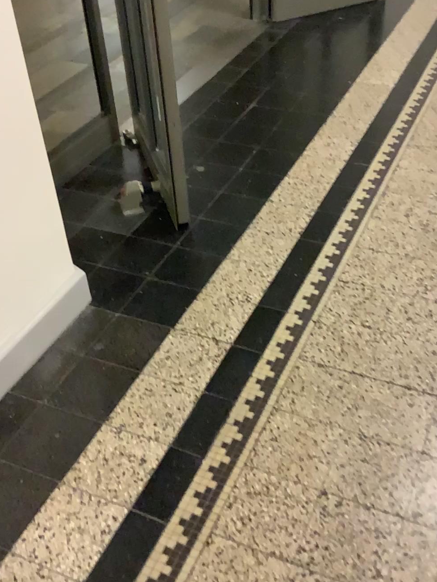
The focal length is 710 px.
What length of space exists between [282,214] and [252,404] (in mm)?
971

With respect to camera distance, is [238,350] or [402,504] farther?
[238,350]

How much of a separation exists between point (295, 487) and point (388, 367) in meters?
0.49

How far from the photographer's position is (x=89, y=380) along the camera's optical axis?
6.83 ft

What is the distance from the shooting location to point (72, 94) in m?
3.72

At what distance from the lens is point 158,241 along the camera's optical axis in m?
2.61

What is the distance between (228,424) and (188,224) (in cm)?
99

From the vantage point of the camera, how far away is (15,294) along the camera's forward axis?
199cm

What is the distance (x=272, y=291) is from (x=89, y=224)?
2.66ft

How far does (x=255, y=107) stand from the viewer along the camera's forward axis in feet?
11.4

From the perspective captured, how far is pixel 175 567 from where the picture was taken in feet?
5.28

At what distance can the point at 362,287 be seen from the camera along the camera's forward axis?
2.33 meters

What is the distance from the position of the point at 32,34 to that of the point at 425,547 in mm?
4095

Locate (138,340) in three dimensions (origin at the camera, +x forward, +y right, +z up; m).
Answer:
(2.20, -0.25, -0.15)

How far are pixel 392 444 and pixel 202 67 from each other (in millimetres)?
2710

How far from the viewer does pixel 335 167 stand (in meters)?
2.97

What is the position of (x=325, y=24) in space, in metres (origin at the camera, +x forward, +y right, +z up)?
(4.38, 0.67, 1.68)

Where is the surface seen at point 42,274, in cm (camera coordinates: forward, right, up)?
(209, -52, 5)

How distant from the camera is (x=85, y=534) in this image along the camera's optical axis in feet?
5.52
